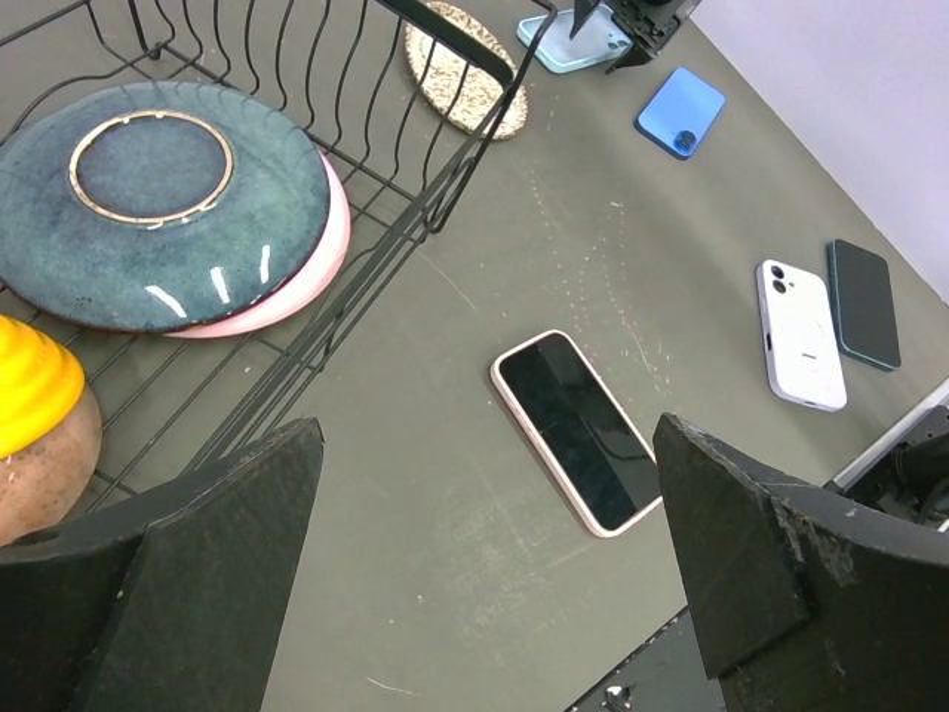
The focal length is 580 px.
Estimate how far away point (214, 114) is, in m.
0.39
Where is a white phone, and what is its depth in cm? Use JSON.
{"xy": [805, 371], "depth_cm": 52.1}
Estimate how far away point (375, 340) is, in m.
0.42
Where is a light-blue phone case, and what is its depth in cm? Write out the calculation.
Position in the image: (684, 110)
Edge pixels: (656, 95), (706, 130)
Apparent span = √((706 - 656)² + (130 - 95)²) = 61 px
True span ≈ 6.9 cm
Distance = focal length × true span / apparent span = 580 × 6.9 / 61 = 65.6 cm
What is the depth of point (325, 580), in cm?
34.2
